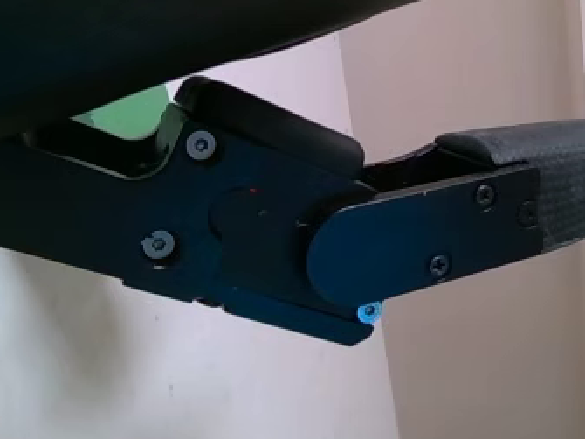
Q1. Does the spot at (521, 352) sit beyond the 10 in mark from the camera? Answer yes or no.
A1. yes

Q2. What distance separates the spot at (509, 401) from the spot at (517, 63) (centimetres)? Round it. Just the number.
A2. 32

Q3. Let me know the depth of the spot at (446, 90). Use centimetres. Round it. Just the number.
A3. 54

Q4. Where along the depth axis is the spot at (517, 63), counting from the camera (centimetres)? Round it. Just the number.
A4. 51

